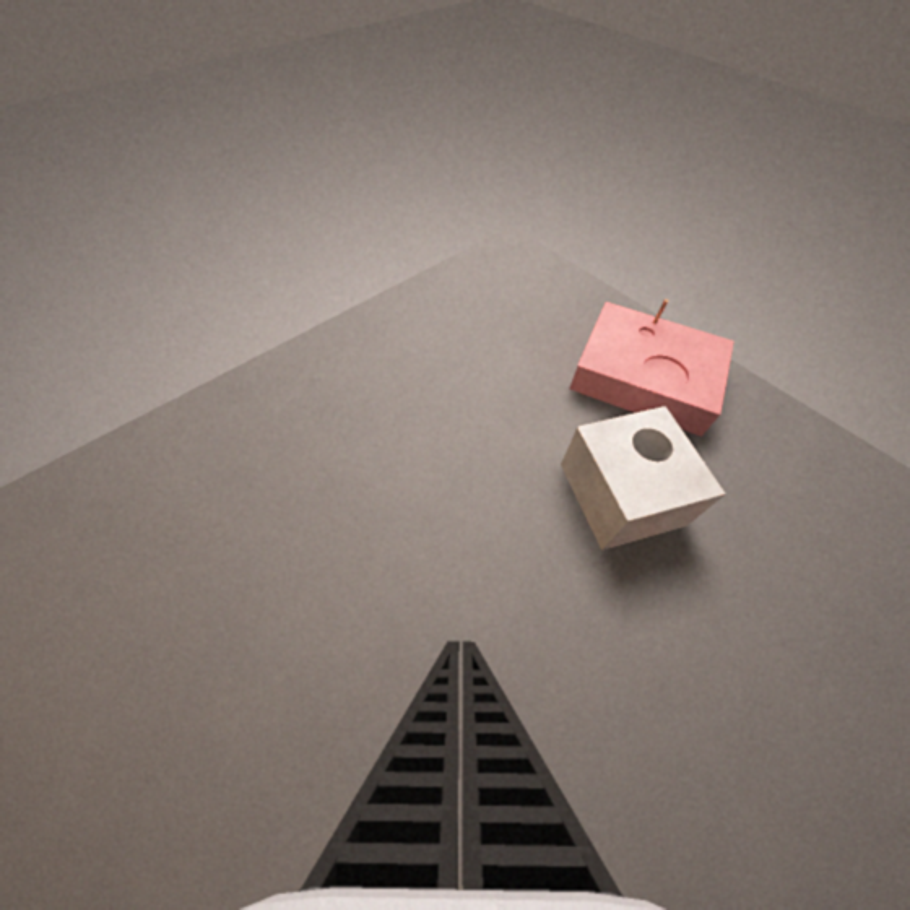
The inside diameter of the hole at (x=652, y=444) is 3.0 cm.
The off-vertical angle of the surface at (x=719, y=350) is 90 deg.
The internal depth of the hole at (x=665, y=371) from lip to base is 0.4 cm.
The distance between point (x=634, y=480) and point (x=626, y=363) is 14.3 cm.
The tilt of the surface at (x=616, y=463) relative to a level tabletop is 0 deg.
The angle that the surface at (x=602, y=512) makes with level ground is 90 deg.
